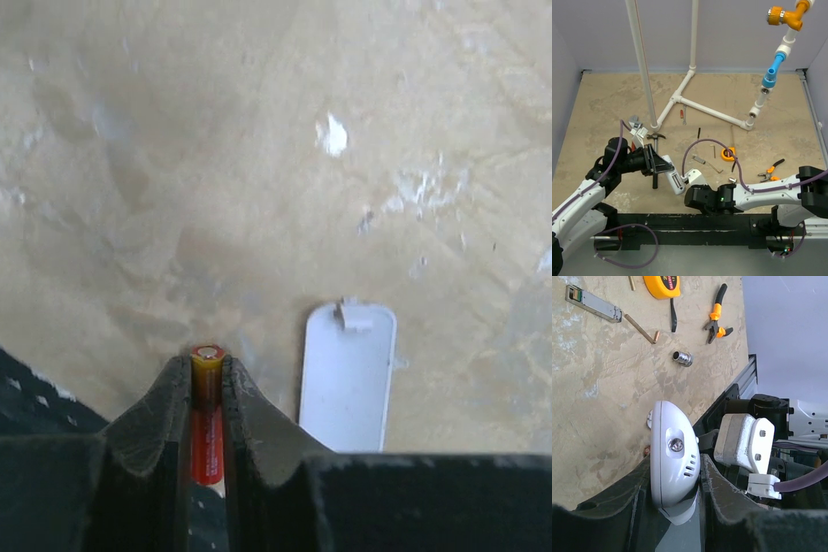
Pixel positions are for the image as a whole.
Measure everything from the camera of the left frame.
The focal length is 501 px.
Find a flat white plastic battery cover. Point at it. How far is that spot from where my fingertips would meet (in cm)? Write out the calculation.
Where the fingertips would meet: at (208, 371), depth: about 14.8 cm
Flat white plastic battery cover: at (347, 374), depth: about 15.2 cm
Forward = object depth - fingertip depth = 15.2 - 14.8 = 0.4 cm
Right of the fingertips: about 4.2 cm
Down from the fingertips: about 0.2 cm
Straight-line distance = sqrt(forward^2 + right^2 + down^2) = sqrt(0.4^2 + 4.2^2 + 0.2^2) = 4.2 cm
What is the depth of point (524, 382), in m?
0.159
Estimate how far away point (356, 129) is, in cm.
13.6
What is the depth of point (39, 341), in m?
0.149
